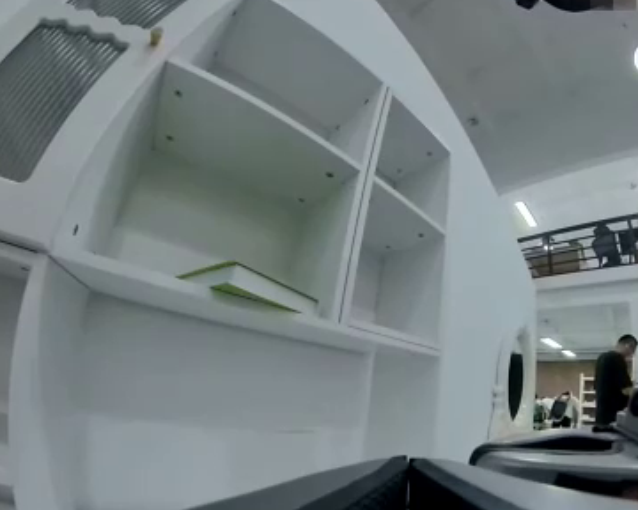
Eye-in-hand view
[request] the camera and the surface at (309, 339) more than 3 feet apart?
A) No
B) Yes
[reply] A)
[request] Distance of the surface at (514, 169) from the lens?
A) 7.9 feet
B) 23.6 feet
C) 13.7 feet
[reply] C)
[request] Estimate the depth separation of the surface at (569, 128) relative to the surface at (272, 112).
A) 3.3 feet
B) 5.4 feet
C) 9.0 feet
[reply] C)
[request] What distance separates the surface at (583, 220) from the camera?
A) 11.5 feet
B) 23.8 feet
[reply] A)
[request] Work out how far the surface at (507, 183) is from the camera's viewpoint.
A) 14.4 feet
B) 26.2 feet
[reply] A)
